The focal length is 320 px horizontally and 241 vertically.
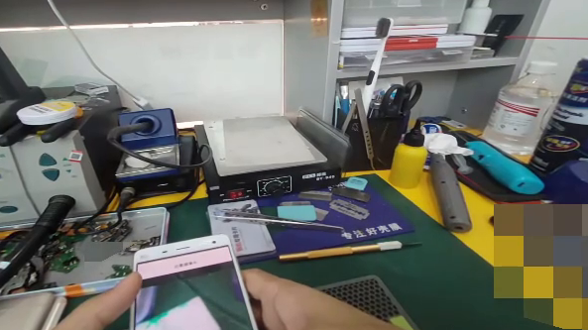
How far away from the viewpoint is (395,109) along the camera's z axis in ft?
1.270

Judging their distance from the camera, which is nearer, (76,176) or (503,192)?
(76,176)

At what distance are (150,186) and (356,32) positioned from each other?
0.357 meters

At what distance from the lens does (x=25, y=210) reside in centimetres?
30.8

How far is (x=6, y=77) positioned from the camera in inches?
11.03

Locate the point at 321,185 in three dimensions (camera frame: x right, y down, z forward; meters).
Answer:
(0.032, 0.029, 0.411)

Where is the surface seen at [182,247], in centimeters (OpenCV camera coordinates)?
(-8.2, 7.7, 24.5)

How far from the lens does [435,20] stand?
1.313 feet

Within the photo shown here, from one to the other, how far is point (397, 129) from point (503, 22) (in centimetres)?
28.3

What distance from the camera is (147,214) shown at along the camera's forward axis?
350mm

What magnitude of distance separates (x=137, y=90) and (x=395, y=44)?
414mm

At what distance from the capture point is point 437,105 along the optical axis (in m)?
0.633

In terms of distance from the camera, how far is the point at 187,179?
0.382 meters

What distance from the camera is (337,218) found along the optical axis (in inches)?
14.42

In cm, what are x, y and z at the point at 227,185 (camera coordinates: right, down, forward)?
(-7.6, 2.8, 36.2)

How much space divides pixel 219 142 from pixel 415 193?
257 mm

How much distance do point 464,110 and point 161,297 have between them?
612mm

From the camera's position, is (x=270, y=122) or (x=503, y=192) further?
(x=270, y=122)

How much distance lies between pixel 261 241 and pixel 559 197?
0.328 meters

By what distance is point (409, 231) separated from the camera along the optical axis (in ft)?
1.181

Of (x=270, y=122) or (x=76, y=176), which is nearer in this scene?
(x=76, y=176)
